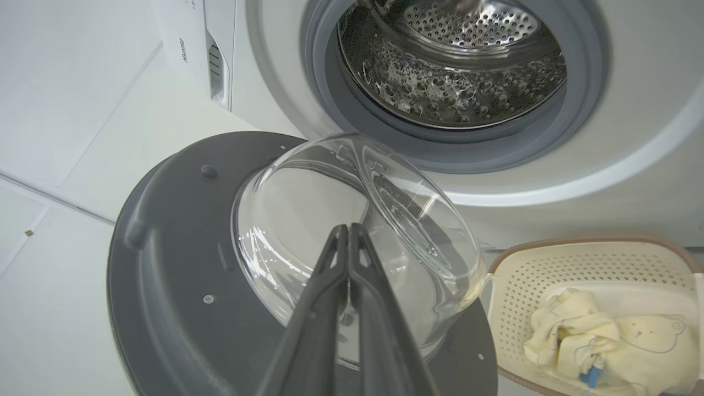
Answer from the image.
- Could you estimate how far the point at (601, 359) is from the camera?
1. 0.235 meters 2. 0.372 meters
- 2
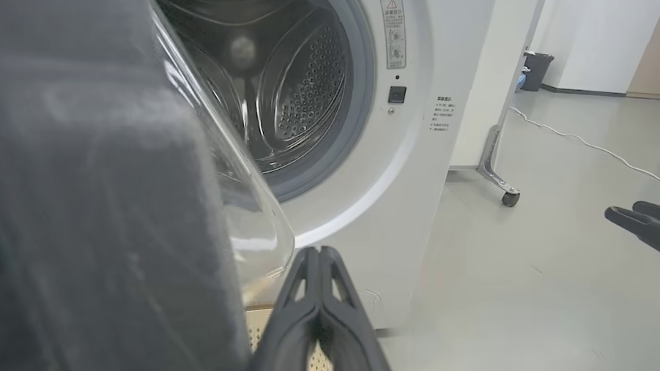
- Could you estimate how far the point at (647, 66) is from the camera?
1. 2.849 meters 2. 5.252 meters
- 1
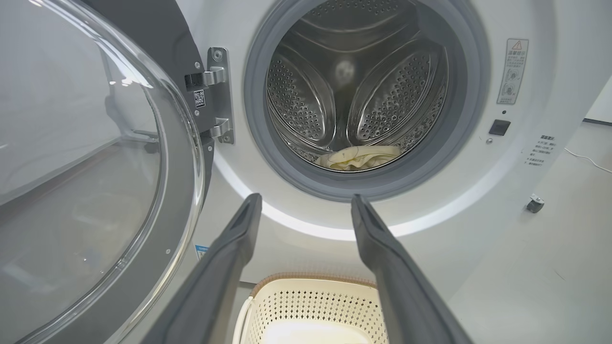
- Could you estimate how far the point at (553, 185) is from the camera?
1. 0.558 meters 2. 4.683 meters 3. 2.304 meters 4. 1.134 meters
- 4
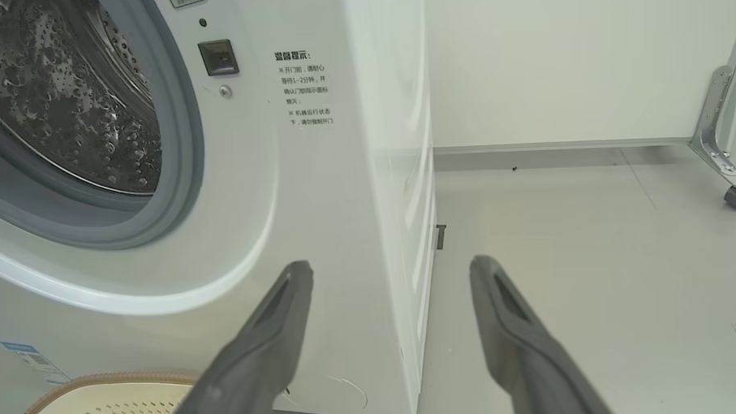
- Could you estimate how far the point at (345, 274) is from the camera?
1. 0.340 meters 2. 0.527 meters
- 1
